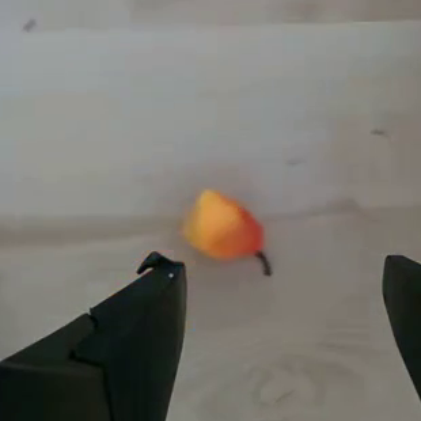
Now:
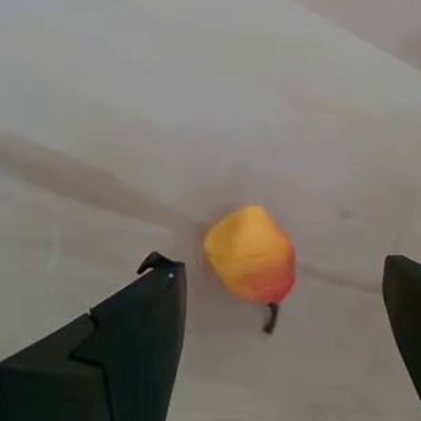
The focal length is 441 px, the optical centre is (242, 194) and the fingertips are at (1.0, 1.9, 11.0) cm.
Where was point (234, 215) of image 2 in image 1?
[195, 203]
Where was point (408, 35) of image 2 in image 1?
[280, 3]
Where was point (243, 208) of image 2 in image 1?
[199, 195]
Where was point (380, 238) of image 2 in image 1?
[331, 167]
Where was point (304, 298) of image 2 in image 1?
[285, 237]
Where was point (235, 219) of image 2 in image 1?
[196, 206]
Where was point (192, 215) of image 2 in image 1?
[169, 214]
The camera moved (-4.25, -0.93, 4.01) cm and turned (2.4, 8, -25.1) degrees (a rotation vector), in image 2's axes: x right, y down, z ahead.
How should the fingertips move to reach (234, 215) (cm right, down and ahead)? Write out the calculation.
Match in image 1: (195, 203)
Lens distortion: small
Corrected for the turn = (195, 203) rotated by (-2.4, -8, 25.1) degrees = (130, 187)
Parallax in x = 130 − 234 = -104 px
Pixels from centre = 130 − 242 = -112 px
Depth = (focal length × move right − pixels from centre × move ahead) / parallax = (441 × (-4.25) − (-112) × 4.01) / (-104) = (-1874.25 − (-449.12)) / (-104) = -1425.13 / (-104) = 13.7 cm
Right of the camera = (x − centre x) × depth / focal length = (234 − 242) × 13.7 / 441 = -0.2 cm
Down from the camera = (y − centre y) × depth / focal length = (215 − 194) × 13.7 / 441 = 0.7 cm
Offset = (right, down, depth) − fingertips = (-0.2, 0.7, 13.7) − (1.0, 1.9, 11.0) = (-1.2, -1.2, 2.7) cm
Between the fingers? no
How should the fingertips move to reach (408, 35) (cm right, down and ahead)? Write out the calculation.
Match in image 1: (280, 3)
Lens distortion: small
Corrected for the turn = (280, 3) rotated by (-2.4, -8, 25.1) degrees = (291, 46)
Parallax in x = 291 − 408 = -117 px
Pixels from centre = 291 − 242 = 49 px
Depth = (focal length × move right − pixels from centre × move ahead) / parallax = (441 × (-4.25) − 49 × 4.01) / (-117) = (-1874.25 − 196.49) / (-117) = -2070.74 / (-117) = 17.7 cm
Right of the camera = (x − centre x) × depth / focal length = (408 − 242) × 17.7 / 441 = 6.7 cm
Down from the camera = (y − centre y) × depth / focal length = (35 − 194) × 17.7 / 441 = -6.4 cm
Offset = (right, down, depth) − fingertips = (6.7, -6.4, 17.7) − (1.0, 1.9, 11.0) = (5.7, -8.3, 6.7) cm
Between the fingers? no
